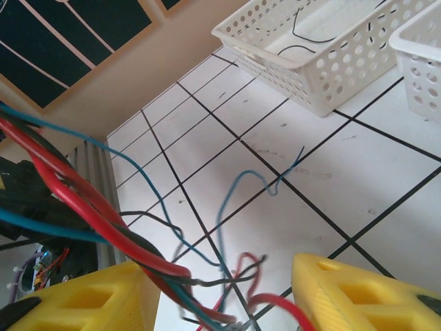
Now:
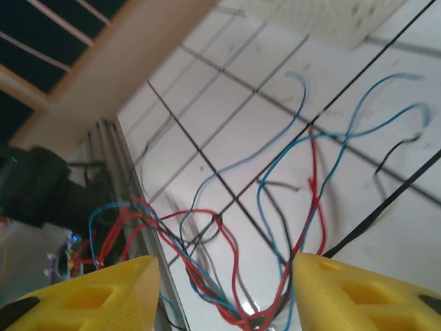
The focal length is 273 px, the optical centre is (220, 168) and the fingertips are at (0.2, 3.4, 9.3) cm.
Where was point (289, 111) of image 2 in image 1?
[264, 161]
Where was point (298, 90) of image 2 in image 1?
[274, 144]
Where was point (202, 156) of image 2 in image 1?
[182, 190]
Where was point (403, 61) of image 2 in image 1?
[361, 135]
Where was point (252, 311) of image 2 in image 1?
out of view
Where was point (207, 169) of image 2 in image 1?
[185, 203]
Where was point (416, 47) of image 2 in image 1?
[371, 127]
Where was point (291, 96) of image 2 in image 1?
[267, 148]
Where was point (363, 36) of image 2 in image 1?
[332, 108]
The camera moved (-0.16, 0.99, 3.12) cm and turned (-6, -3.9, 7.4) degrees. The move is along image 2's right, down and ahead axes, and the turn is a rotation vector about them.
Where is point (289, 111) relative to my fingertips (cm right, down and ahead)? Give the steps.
In image 1: (264, 161)
Lens distortion: small
Corrected for the turn = (264, 161) rotated by (6, 3.9, -7.4) degrees = (281, 125)
Parallax in y = 125 - 111 = 14 px
Pixels from centre = 125 - 168 = -43 px
Depth = (focal length · move down - pixels from centre · move ahead) / parallax = (273 · 0.99 - (-43) · 3.12) / 14 = (270.27 - (-134.16)) / 14 = 404.43 / 14 = 28.9 cm
Right of the camera = (x - centre x) · depth / focal length = (289 - 220) · 28.9 / 273 = 7.3 cm
Down from the camera = (y - centre y) · depth / focal length = (111 - 168) · 28.9 / 273 = -6.0 cm
Offset = (right, down, depth) - fingertips = (7.3, -6.0, 28.9) - (0.2, 3.4, 9.3) = (7.1, -9.4, 19.6) cm
Between the fingers? no
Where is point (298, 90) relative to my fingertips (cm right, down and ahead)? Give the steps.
In image 1: (274, 144)
Lens distortion: small
Corrected for the turn = (274, 144) rotated by (6, 3.9, -7.4) degrees = (289, 106)
Parallax in y = 106 - 90 = 16 px
Pixels from centre = 106 - 168 = -62 px
Depth = (focal length · move down - pixels from centre · move ahead) / parallax = (273 · 0.99 - (-62) · 3.12) / 16 = (270.27 - (-193.44)) / 16 = 463.71 / 16 = 29.0 cm
Right of the camera = (x - centre x) · depth / focal length = (298 - 220) · 29.0 / 273 = 8.3 cm
Down from the camera = (y - centre y) · depth / focal length = (90 - 168) · 29.0 / 273 = -8.3 cm
Offset = (right, down, depth) - fingertips = (8.3, -8.3, 29.0) - (0.2, 3.4, 9.3) = (8.1, -11.7, 19.7) cm
Between the fingers? no
